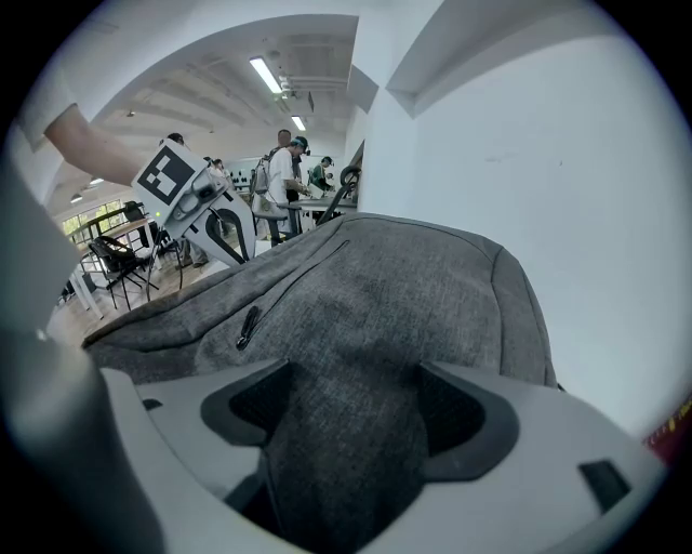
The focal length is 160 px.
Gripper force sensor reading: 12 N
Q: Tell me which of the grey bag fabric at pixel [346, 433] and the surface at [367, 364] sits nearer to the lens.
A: The grey bag fabric at pixel [346, 433].
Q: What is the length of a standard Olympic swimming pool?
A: A standard Olympic swimming pool is 50 metres long.
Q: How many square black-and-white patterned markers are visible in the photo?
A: There is one such marker visible.
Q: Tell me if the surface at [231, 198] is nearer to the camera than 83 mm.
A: No.
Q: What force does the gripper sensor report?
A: The gripper sensor reports a force of 12 N.
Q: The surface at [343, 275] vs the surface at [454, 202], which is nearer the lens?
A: The surface at [343, 275].
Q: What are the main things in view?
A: A grey backpack, grippers, people, chairs, tables and ceiling lights.
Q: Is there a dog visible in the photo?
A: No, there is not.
